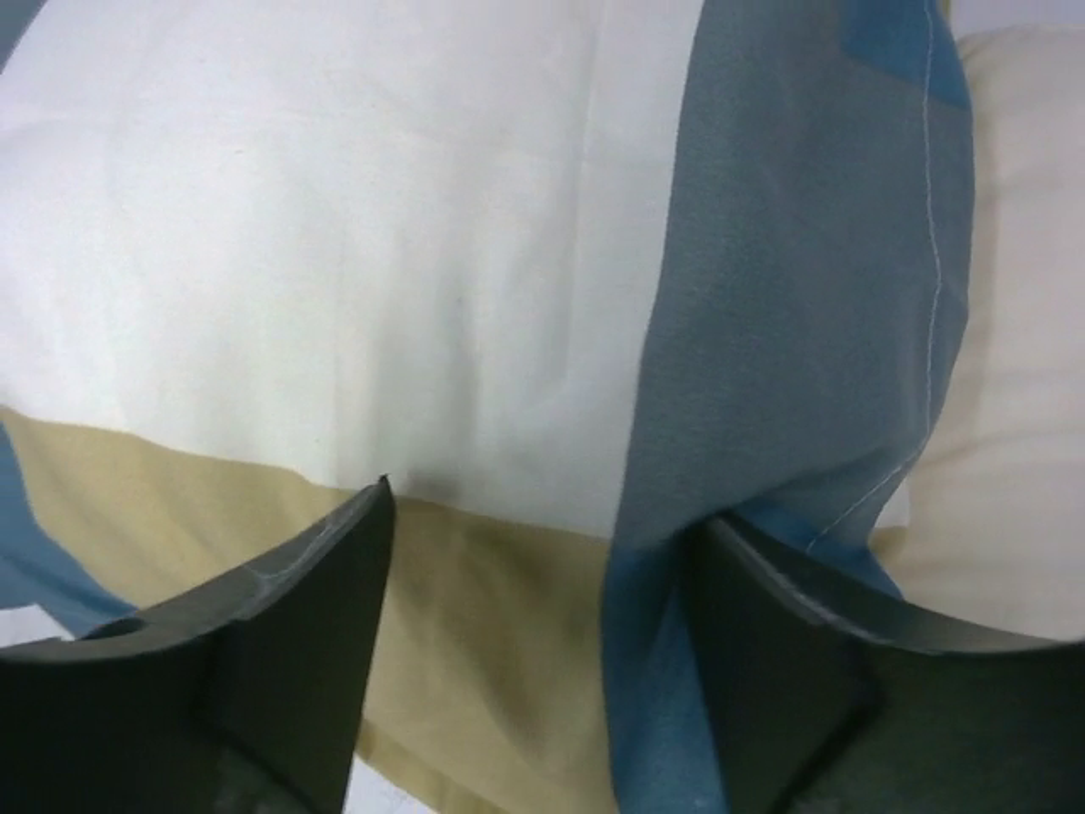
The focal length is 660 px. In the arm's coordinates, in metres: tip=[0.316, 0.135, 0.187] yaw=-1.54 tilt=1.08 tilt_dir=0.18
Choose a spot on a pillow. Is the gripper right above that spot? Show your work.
Pillow: at (992, 550)
Going straight down, the gripper lands at: (530, 500)
Gap right in the picture: about 0.124 m
Gap up in the picture: about -0.014 m
Picture right, in the arm's axes = (cos(yaw), sin(yaw)) = (cos(-1.54), sin(-1.54)) = (0.031, -1.000)
Picture up, in the arm's axes = (-sin(yaw), cos(yaw)) = (1.000, 0.031)
Move = gap right * picture right + gap up * picture up = 0.124 * (0.031, -1.000) + (-0.014) * (1.000, 0.031) = (-0.010, -0.124) m
New position = tip + move = (0.316, 0.135) + (-0.010, -0.124) = (0.306, 0.011) m
Length of the move = sqrt((-0.010)^2 + (-0.124)^2) = 0.124 m
Lined up (within 0.02 m)? 0.124 >= 0.02, so no
